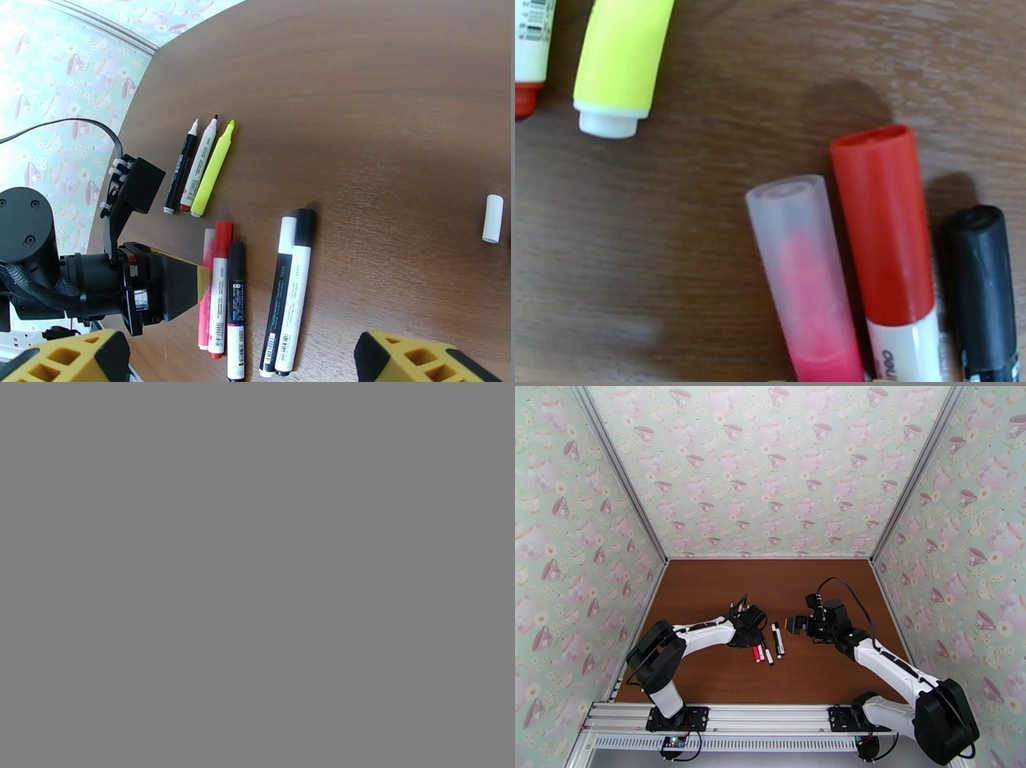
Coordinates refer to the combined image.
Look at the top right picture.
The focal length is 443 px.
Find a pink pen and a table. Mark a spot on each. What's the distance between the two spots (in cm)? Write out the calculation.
Pink pen: at (830, 372), depth ≈ 8.5 cm
Table: at (959, 4), depth ≈ 8.8 cm
Gap across the image ≈ 8.3 cm
Depth gap = 8.8 − 8.5 = 0.3 cm
Total distance = √(gap across the image² + depth gap²) = √(8.3² + 0.3²) = 8.3 cm
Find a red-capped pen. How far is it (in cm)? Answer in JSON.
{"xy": [888, 244], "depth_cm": 8.0}
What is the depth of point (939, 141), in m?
0.093
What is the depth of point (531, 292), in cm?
8.1
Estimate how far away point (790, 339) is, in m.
0.085
